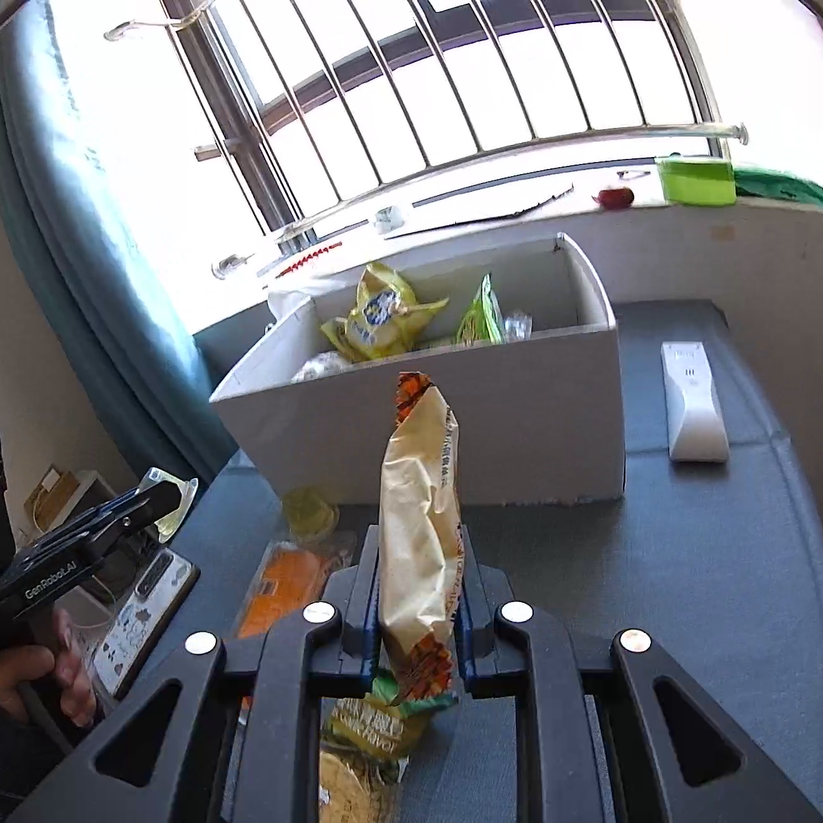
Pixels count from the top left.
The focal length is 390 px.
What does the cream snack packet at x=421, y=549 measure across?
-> 17 millimetres
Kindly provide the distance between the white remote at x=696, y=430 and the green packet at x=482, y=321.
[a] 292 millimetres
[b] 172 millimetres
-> [b] 172 millimetres
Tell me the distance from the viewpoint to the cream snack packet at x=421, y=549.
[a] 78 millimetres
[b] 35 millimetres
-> [a] 78 millimetres
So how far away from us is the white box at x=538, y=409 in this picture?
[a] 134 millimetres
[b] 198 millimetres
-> [b] 198 millimetres
